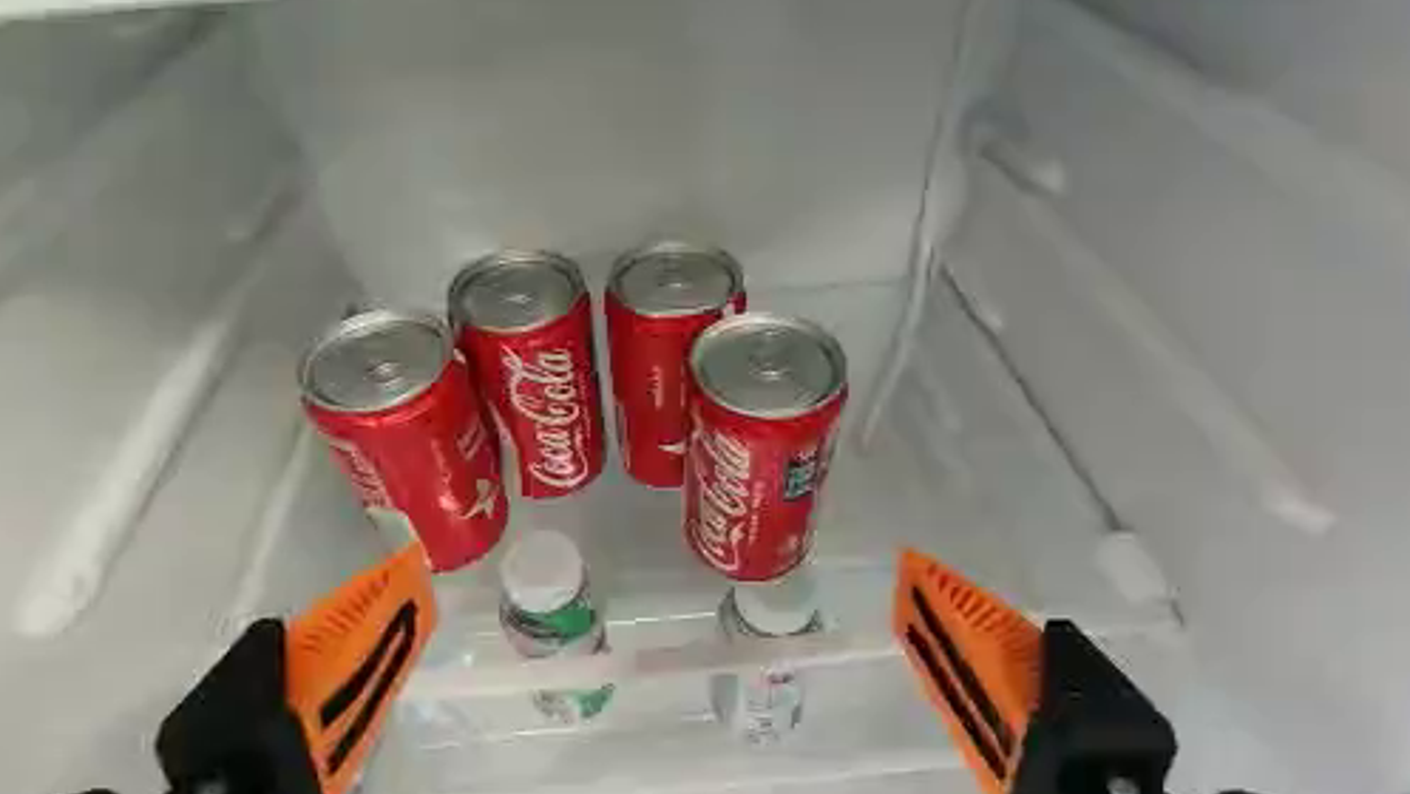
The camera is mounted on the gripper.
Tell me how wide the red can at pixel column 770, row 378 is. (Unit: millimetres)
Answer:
About 49 mm, judging by the image.
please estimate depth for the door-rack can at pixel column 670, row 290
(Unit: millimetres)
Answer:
It's 265 mm away.
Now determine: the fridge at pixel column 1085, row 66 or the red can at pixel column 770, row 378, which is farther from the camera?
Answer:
The fridge is deeper.
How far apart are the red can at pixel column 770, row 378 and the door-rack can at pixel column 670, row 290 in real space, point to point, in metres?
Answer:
Best guess: 0.061 m.
